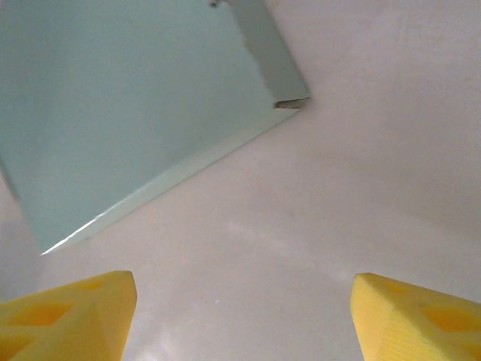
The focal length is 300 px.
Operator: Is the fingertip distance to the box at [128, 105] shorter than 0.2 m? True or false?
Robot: true
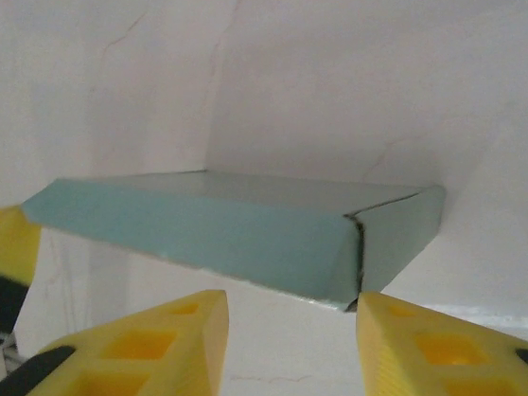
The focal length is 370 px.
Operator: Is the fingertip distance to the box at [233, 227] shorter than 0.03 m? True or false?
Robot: false
